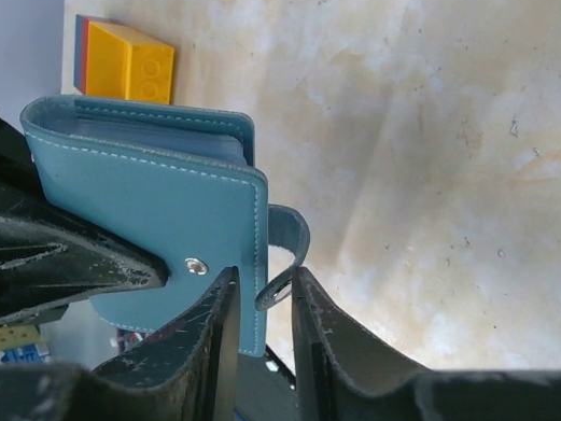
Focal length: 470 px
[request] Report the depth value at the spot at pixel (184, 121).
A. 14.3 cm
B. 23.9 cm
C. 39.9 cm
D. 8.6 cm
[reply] A. 14.3 cm
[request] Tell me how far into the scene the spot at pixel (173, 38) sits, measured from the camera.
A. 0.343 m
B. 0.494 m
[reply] A. 0.343 m
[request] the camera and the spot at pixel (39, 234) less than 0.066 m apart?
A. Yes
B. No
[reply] B. No
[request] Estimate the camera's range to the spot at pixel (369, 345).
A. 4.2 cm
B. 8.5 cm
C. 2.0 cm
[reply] B. 8.5 cm
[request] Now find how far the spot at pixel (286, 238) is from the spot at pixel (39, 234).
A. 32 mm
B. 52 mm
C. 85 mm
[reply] C. 85 mm
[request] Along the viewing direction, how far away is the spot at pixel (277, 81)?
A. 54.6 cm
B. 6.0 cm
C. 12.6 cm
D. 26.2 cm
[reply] D. 26.2 cm
